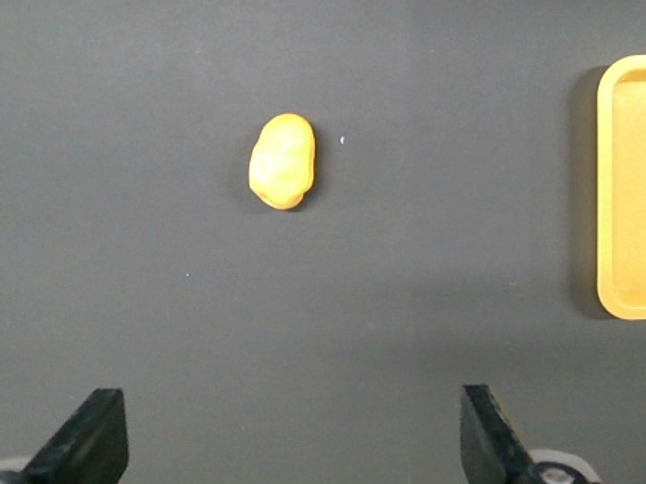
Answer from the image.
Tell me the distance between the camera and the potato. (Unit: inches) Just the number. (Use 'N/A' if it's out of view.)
21
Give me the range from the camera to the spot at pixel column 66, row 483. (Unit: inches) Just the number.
5
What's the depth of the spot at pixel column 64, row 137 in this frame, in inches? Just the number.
23
